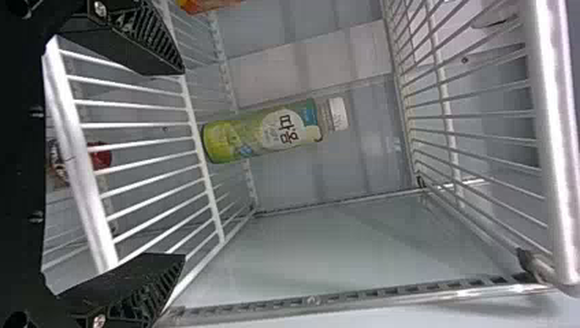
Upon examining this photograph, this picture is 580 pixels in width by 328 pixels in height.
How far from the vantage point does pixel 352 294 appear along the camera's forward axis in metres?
0.22

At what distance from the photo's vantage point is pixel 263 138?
0.35m

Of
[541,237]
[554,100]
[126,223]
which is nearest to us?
[554,100]

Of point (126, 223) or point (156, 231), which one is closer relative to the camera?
point (156, 231)

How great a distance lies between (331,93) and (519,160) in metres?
0.32

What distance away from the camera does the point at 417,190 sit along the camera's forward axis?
0.45 m

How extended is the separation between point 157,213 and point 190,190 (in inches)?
3.45

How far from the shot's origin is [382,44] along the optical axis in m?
0.46

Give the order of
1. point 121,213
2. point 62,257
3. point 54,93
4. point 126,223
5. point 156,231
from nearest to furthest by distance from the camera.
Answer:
point 54,93 < point 121,213 < point 62,257 < point 156,231 < point 126,223

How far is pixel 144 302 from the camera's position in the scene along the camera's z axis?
0.425 feet

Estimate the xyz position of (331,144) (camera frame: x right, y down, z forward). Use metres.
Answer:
(0.065, -0.032, 0.521)

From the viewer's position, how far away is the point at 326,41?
0.48 m

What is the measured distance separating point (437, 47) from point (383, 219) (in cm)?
20.6

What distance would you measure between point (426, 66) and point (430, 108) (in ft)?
0.22

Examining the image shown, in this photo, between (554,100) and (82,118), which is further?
(82,118)

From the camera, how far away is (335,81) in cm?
48.6

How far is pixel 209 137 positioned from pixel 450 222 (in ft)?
0.96

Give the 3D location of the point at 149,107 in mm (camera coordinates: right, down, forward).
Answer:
(-134, -51, 274)

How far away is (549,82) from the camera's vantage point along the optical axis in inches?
5.72

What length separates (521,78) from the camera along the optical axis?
45.2cm

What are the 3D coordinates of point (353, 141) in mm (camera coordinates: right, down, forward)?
(102, -37, 514)

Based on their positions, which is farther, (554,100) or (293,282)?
(293,282)

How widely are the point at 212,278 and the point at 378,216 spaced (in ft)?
0.70
